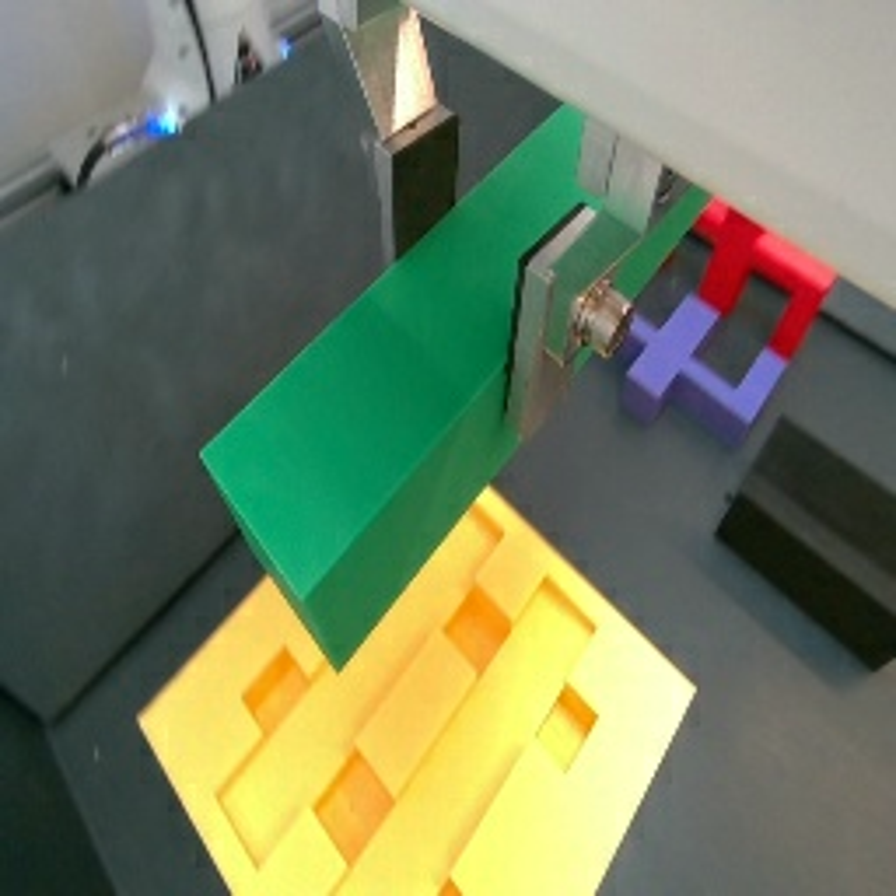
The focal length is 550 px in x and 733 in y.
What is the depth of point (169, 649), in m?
0.388
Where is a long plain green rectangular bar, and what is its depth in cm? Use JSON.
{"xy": [362, 456], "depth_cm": 12.7}
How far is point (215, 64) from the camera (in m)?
0.516
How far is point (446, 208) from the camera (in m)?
0.160
